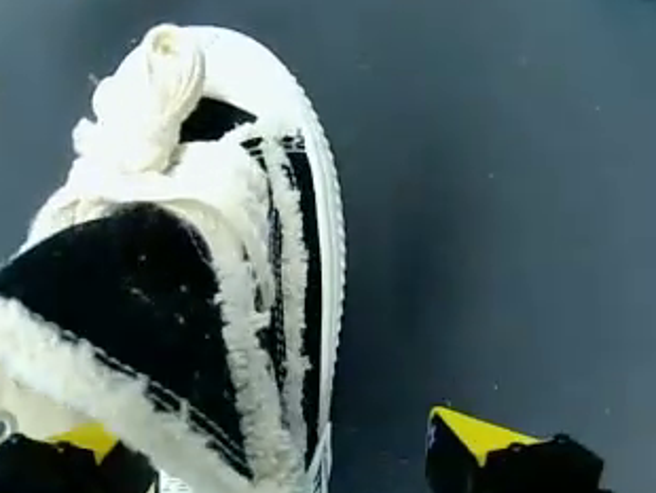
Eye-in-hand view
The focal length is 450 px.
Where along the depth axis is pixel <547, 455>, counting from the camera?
~7.2 cm
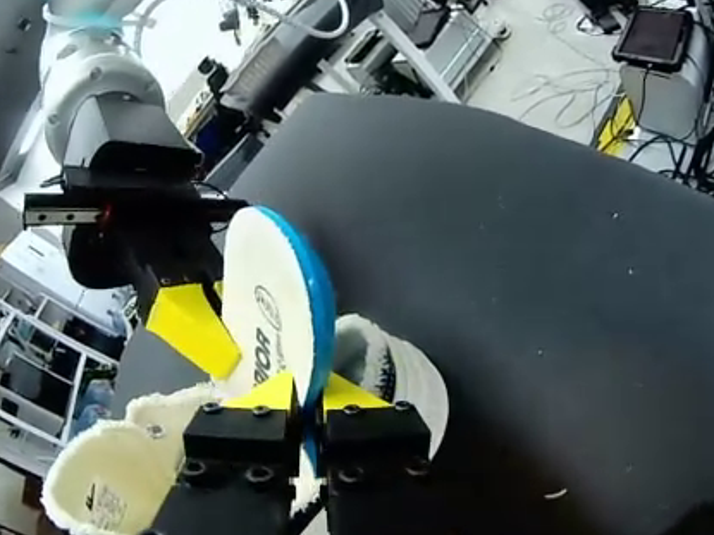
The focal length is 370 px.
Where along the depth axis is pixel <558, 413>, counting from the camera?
~11.9 cm
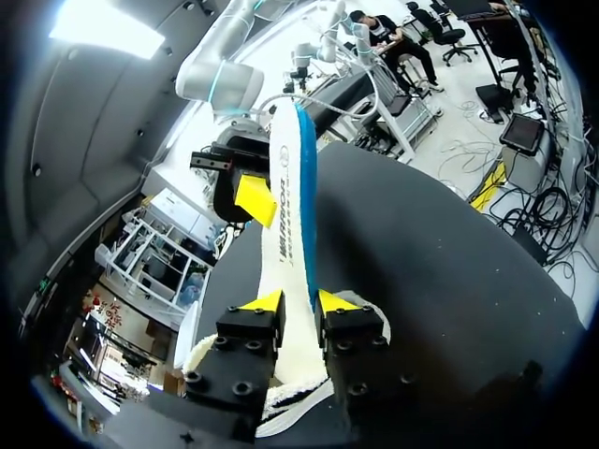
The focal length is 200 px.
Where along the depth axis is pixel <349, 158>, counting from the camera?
~40.7 cm
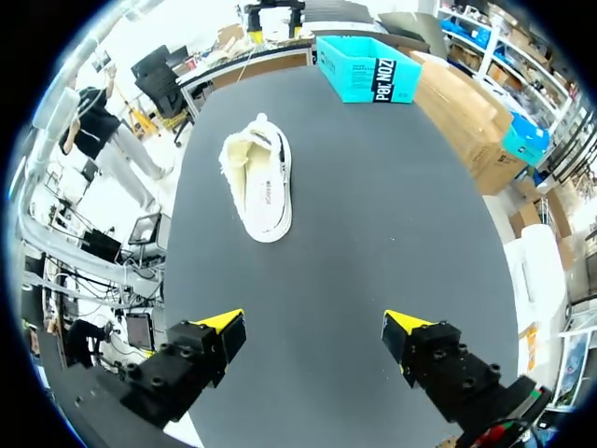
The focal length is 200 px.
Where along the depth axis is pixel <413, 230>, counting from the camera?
~30.0 cm
